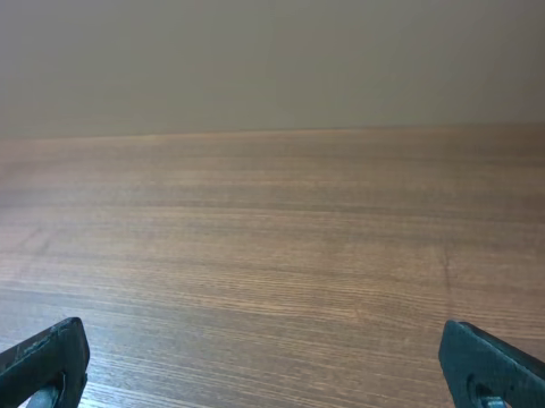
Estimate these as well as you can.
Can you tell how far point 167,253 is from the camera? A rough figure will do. 40 cm
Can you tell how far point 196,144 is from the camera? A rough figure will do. 62 cm
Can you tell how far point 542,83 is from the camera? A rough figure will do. 51 cm
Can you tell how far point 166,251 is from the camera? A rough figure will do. 40 cm
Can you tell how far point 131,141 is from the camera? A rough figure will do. 68 cm
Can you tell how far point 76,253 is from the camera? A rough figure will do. 42 cm
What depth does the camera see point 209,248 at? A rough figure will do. 40 cm
